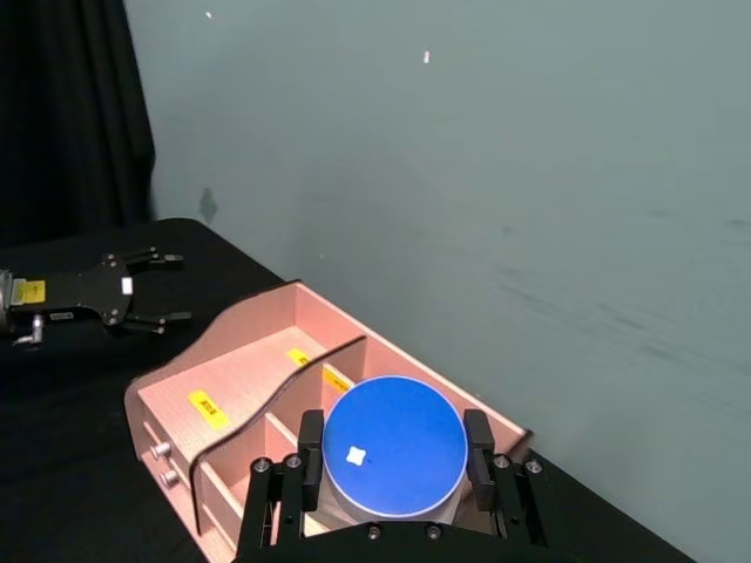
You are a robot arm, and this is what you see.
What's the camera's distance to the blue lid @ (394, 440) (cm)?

15.2

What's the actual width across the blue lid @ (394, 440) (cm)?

4.7

